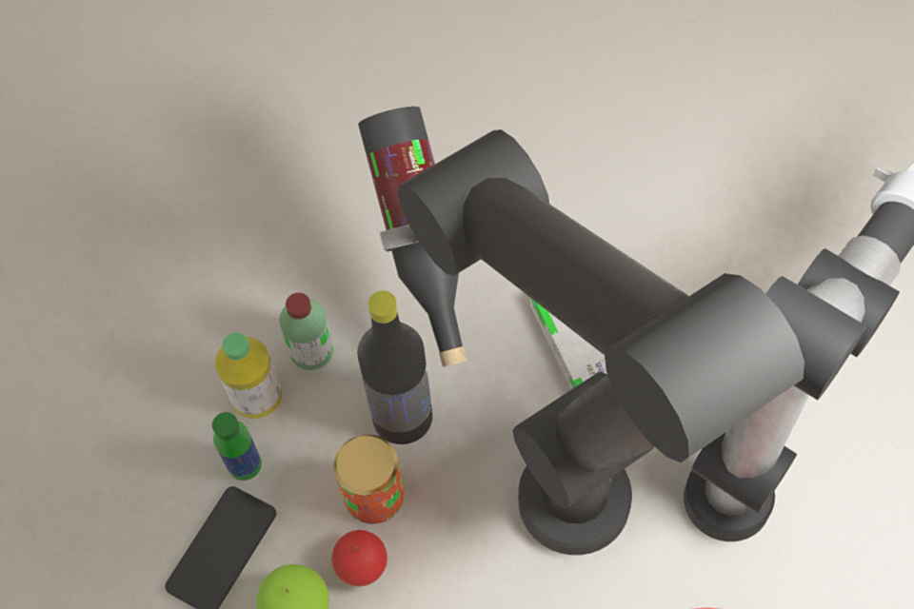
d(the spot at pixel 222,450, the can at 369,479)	0.18 meters
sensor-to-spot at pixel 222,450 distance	1.51 meters
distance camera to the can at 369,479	1.47 meters
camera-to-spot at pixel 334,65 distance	1.89 meters
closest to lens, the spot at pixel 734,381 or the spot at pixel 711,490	The spot at pixel 734,381
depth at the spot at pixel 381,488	1.47 meters
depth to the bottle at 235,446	1.51 meters
